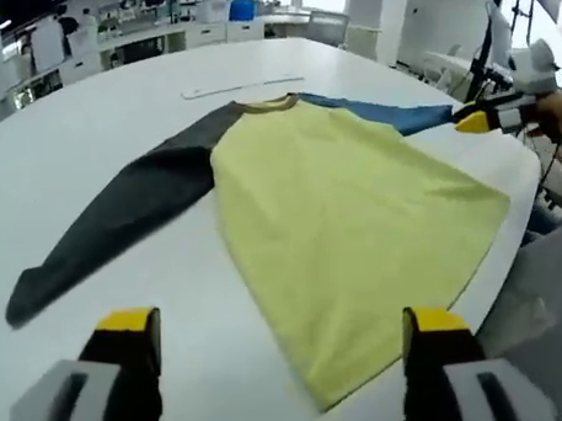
* **deeper object, point (375, 27) vs point (379, 283):** point (375, 27)
* **depth to point (236, 230):** 23.9 centimeters
* **range to point (331, 393):** 14.2 centimeters
* **point (349, 190) distance from lens:** 28.7 centimeters
* **point (461, 152) camera distance:** 38.7 centimeters
* **point (197, 99) distance from viewpoint:** 47.2 centimeters
* **point (379, 283) → point (349, 190) length:** 11.9 centimeters
